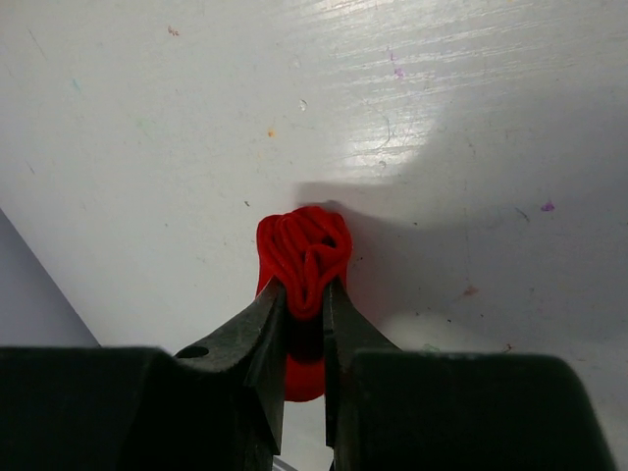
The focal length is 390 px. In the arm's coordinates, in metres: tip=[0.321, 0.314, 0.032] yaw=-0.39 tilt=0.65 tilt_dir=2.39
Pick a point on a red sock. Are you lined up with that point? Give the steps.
Red sock: pixel (304, 244)
Going straight down, the gripper lands at: (337, 252)
Offset right in the image: about 0.000 m
Offset up in the image: about 0.019 m
Image right, in the arm's axes = (cos(yaw), sin(yaw)) = (cos(-0.39), sin(-0.39)) = (0.925, -0.380)
Image up, in the arm's axes = (-sin(yaw), cos(yaw)) = (0.380, 0.925)
Move = offset right * image right + offset up * image up = 0.000 * (0.925, -0.380) + 0.019 * (0.380, 0.925) = (0.007, 0.018) m
Goal = tip + move = (0.321, 0.314) + (0.007, 0.018) = (0.328, 0.332) m
Length of the move = sqrt(0.007^2 + 0.018^2) = 0.019 m
Lined up (within 0.02 m)? 0.019 < 0.02, so yes
